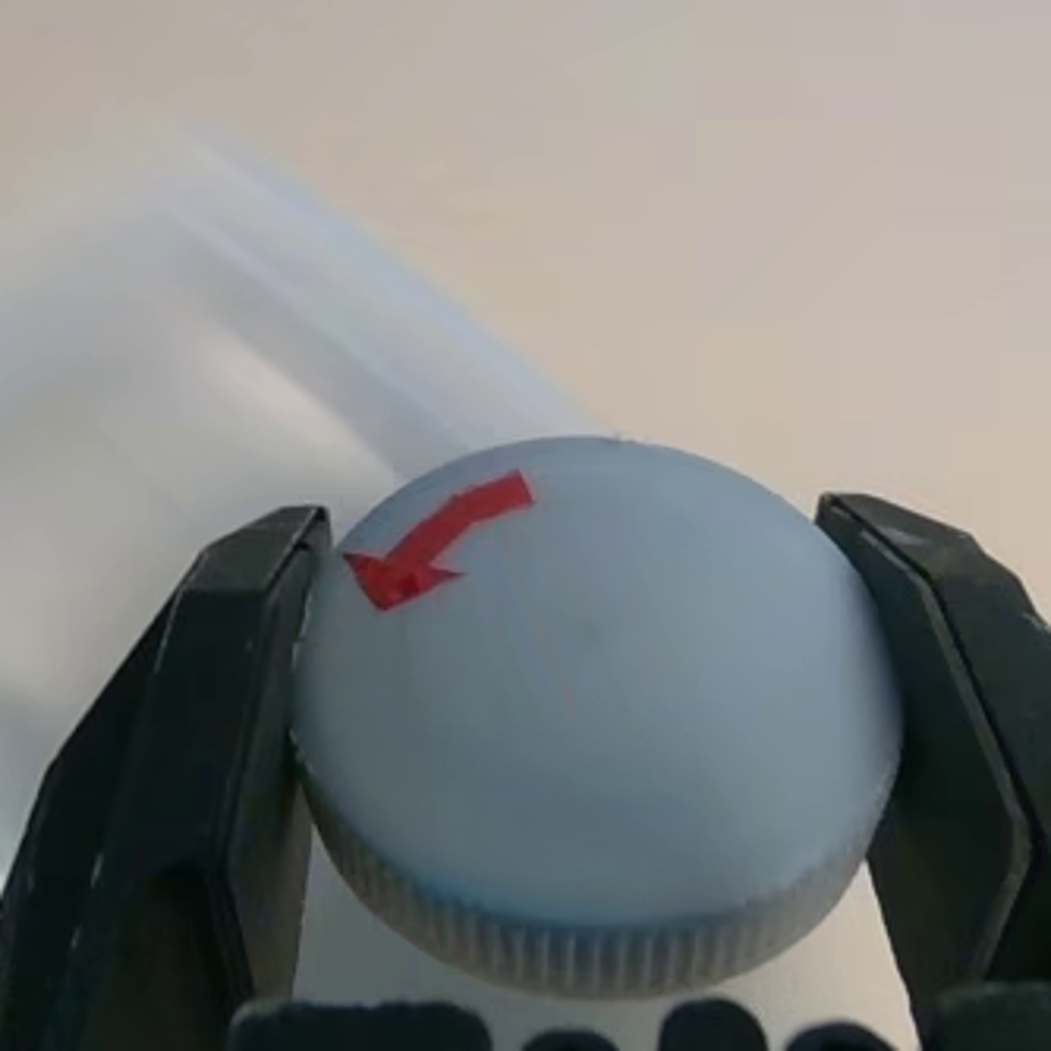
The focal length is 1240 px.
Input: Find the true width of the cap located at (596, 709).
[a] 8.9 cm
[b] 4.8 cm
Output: [b] 4.8 cm
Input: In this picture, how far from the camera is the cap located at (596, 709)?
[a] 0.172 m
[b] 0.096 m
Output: [b] 0.096 m
